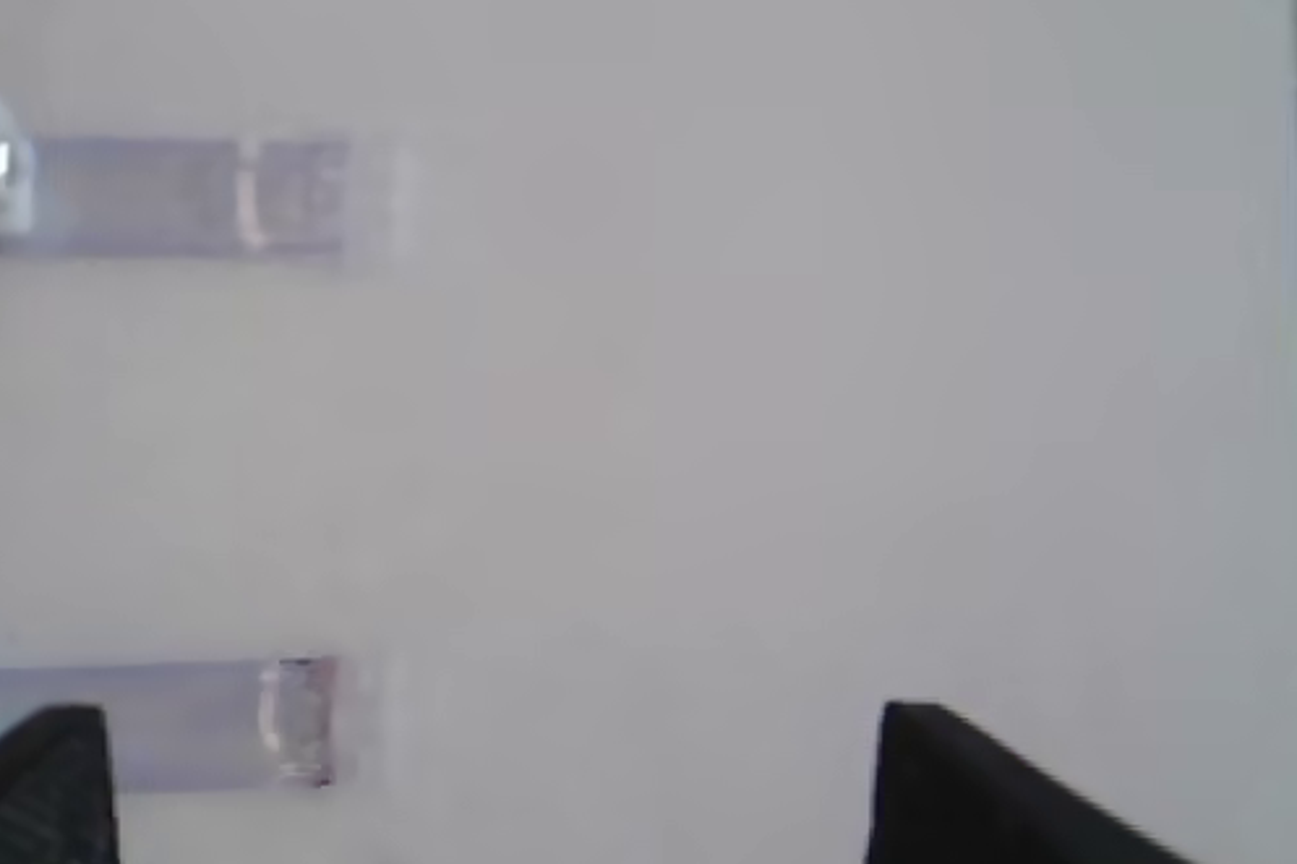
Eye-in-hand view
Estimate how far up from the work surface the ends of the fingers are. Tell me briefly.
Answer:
The drop is 23.2 centimetres.
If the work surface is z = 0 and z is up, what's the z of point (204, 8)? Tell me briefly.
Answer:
Its height is 0.0 centimetres.
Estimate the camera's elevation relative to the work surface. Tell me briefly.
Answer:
It's 35.6 centimetres up.
